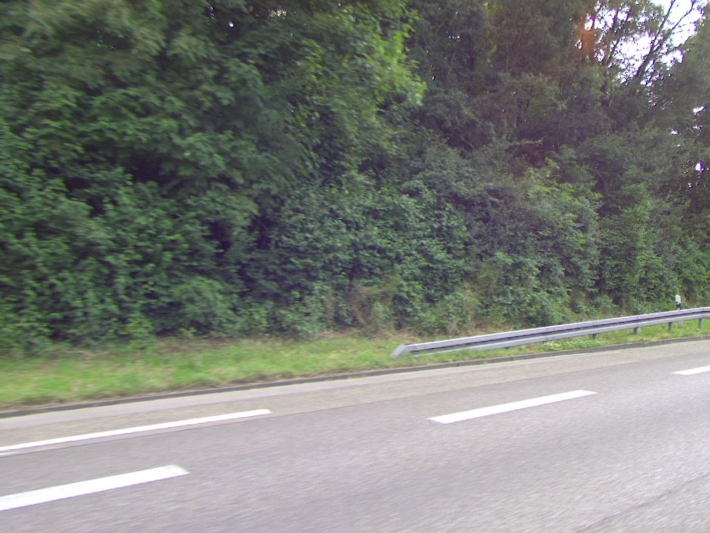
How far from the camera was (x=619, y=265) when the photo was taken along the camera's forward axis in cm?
2098

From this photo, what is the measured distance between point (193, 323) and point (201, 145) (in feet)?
9.97

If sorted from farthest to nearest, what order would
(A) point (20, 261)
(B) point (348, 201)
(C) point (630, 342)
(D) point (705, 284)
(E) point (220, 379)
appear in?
(D) point (705, 284) > (C) point (630, 342) > (B) point (348, 201) > (A) point (20, 261) > (E) point (220, 379)

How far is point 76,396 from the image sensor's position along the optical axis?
25.1 ft

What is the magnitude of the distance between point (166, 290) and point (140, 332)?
3.13 feet

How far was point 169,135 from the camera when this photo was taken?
11.0 m

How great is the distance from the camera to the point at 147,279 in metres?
10.8

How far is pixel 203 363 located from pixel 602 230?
16200mm

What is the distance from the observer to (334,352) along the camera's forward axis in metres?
11.1

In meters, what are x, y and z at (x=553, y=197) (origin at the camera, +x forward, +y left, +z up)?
(19.33, -6.12, 2.04)

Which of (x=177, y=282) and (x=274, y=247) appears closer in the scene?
(x=177, y=282)

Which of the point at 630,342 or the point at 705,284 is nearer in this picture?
the point at 630,342

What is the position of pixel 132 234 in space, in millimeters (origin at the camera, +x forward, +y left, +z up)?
(10527, 3606, 502)

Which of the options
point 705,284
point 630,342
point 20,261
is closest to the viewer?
point 20,261

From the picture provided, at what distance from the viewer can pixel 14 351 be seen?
30.8 ft

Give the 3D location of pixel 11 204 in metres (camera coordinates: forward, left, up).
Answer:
(9.73, 5.10, 0.88)

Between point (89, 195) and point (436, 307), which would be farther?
point (436, 307)

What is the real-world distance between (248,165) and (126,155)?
6.95 ft

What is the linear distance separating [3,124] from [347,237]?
645 centimetres

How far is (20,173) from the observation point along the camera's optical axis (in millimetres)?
10010

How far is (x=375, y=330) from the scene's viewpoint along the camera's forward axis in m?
13.6

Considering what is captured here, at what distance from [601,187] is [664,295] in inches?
175

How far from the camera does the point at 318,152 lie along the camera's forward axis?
1554 centimetres
